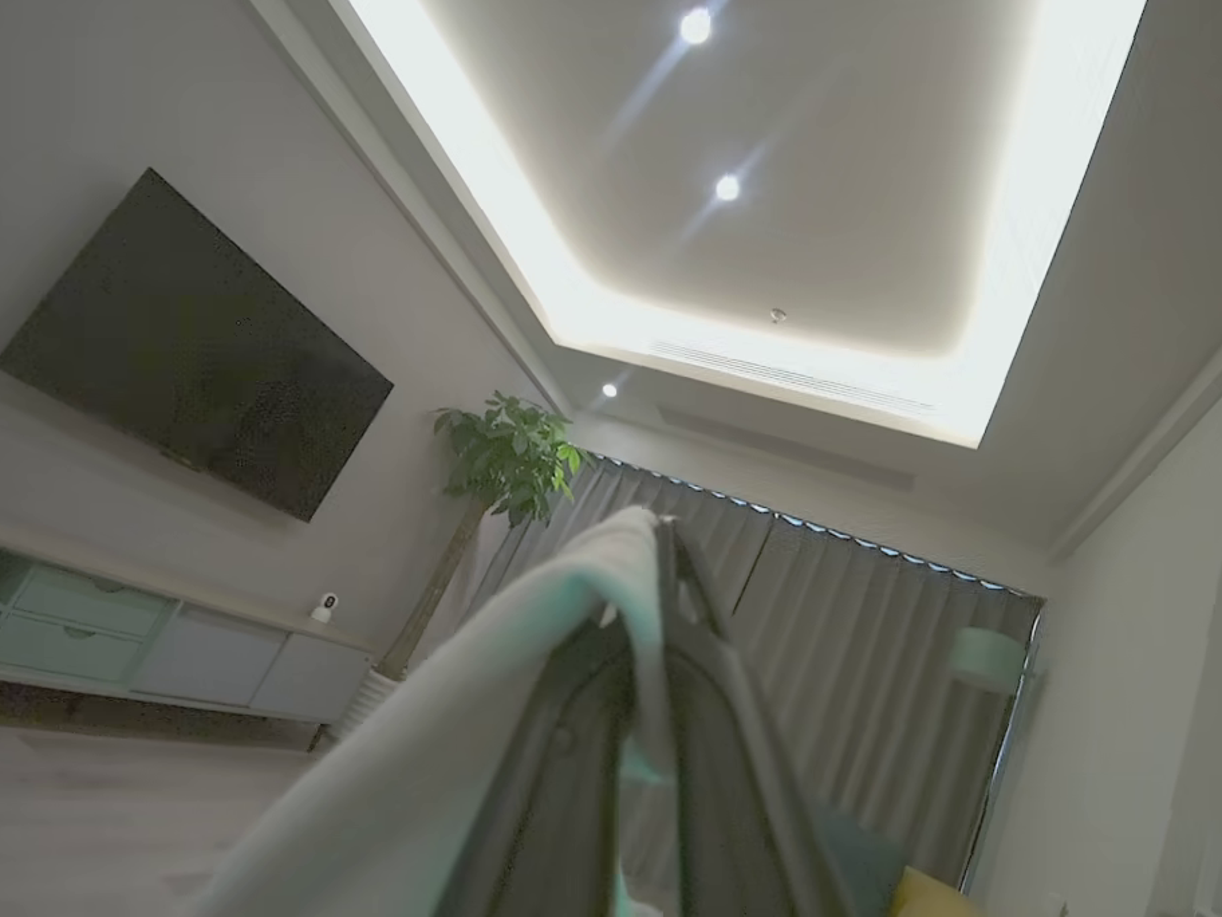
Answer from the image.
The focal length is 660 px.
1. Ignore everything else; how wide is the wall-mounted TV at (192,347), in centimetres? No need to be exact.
approximately 71 centimetres
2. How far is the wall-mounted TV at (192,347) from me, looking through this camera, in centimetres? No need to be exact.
approximately 221 centimetres
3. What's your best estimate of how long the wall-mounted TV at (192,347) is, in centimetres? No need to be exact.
approximately 118 centimetres
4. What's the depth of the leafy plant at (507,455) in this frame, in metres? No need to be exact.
approximately 3.46 metres
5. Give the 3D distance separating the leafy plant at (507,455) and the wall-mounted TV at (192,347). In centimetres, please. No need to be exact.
approximately 153 centimetres
